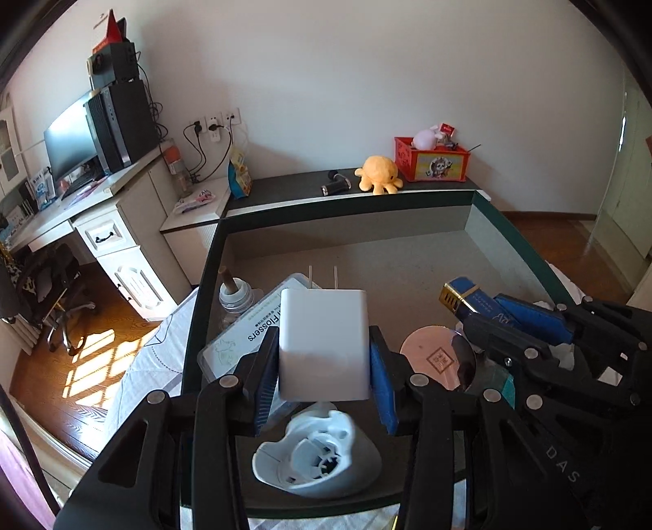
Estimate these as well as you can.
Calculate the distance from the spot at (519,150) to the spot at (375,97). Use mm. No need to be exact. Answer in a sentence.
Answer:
The real-world distance between the spot at (519,150) and the spot at (375,97) is approximately 1052 mm.
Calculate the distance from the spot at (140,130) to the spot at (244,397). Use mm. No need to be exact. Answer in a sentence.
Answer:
The real-world distance between the spot at (140,130) and the spot at (244,397) is approximately 1192 mm.
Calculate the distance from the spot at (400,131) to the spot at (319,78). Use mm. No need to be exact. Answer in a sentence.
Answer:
The real-world distance between the spot at (400,131) and the spot at (319,78) is approximately 475 mm.
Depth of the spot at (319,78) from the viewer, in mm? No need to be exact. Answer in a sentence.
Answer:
Looking through the camera, the spot at (319,78) is about 880 mm away.
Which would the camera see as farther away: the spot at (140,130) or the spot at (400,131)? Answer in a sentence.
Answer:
Between the spot at (400,131) and the spot at (140,130), the one that lies farther from the camera is the spot at (400,131).
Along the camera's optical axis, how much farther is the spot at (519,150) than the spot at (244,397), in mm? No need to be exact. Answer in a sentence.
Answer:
The depth offset of the spot at (519,150) relative to the spot at (244,397) is 1033 mm.
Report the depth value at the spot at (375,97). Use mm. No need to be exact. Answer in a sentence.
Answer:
Relative to the camera, the spot at (375,97) sits at a depth of 952 mm.
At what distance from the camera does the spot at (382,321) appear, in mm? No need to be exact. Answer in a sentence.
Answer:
The distance between the camera and the spot at (382,321) comes out to 196 mm.
